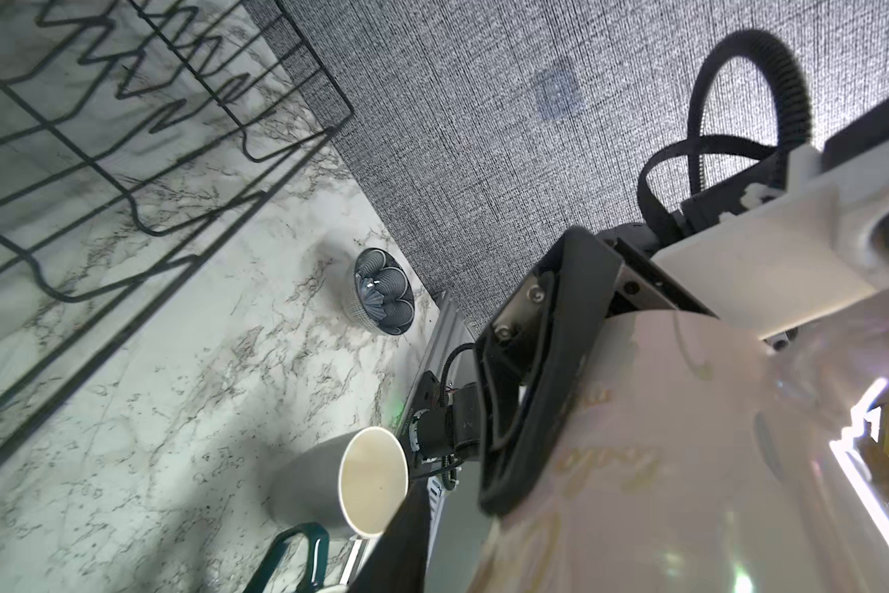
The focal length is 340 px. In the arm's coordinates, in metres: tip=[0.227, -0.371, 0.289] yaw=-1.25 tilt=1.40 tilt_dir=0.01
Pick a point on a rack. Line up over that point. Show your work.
Rack: pixel (137, 85)
Spot straight below the gripper: (42, 585)
Gap right in the picture ≈ -0.155 m, after correcting for the viewing angle (in raw pixels, the point is right of the landing spot)
Gap up in the picture ≈ 0.322 m
Picture right, in the arm's axes = (cos(yaw), sin(yaw)) = (cos(-1.25), sin(-1.25)) = (0.315, -0.949)
Picture up, in the arm's axes = (-sin(yaw), cos(yaw)) = (0.949, 0.315)
Move = gap right × picture right + gap up × picture up = -0.155 × (0.315, -0.949) + 0.322 × (0.949, 0.315) = (0.257, 0.249) m
Goal = tip + move = (0.227, -0.371) + (0.257, 0.249) = (0.484, -0.122) m
Length of the move = √(0.257² + 0.249²) = 0.358 m
Lined up before the move (within 0.02 m)? 0.358 ≥ 0.02, so no
